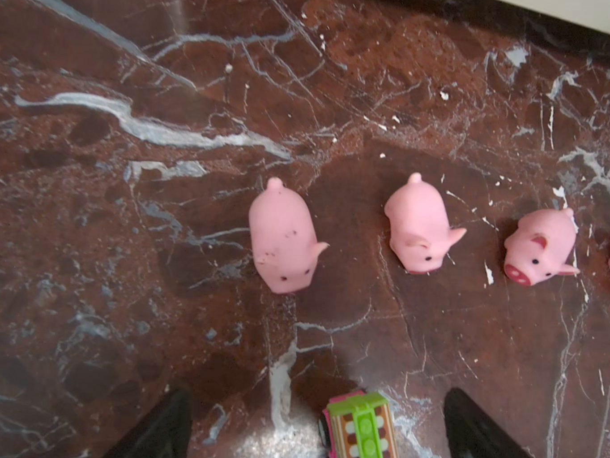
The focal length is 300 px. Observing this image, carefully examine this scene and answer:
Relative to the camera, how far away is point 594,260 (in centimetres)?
20.6

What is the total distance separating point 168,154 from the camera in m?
0.156

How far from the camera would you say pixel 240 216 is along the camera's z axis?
158 mm

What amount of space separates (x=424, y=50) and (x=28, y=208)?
236 mm

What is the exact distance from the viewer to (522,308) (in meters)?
0.186

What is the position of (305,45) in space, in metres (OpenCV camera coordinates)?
(0.001, -0.102, 0.183)

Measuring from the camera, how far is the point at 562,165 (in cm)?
21.3

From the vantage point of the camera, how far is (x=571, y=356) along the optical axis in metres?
0.188

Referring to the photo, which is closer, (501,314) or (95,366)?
(95,366)

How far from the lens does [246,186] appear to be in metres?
0.161

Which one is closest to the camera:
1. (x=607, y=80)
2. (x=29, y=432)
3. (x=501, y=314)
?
(x=29, y=432)

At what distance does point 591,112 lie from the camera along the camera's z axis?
22.9cm

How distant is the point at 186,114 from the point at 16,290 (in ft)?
0.340

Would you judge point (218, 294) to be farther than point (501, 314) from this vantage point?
No

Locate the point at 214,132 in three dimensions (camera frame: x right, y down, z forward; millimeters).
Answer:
(-47, -47, 162)

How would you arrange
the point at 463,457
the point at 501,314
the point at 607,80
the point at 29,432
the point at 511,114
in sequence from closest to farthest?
the point at 463,457, the point at 29,432, the point at 501,314, the point at 511,114, the point at 607,80

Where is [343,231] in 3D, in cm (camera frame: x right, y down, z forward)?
(2.2, 0.1, 16.8)

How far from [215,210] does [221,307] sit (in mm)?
45

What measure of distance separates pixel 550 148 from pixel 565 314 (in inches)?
4.36

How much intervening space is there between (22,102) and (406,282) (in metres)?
0.207

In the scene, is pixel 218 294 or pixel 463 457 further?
pixel 218 294

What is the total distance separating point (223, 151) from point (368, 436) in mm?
142

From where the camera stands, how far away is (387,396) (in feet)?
0.519
